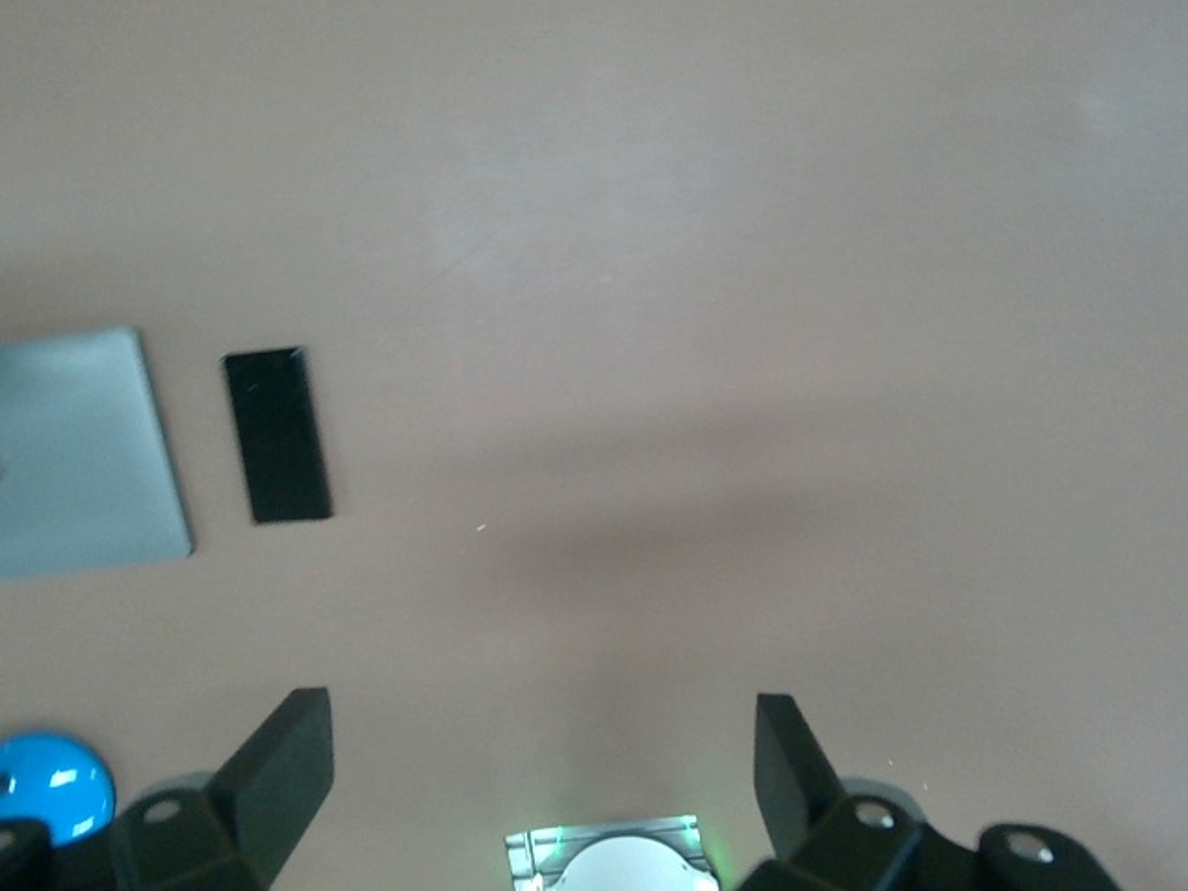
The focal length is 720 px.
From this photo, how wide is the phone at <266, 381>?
My estimate is 2.8 inches.
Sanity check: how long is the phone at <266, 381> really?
6.1 inches, roughly.
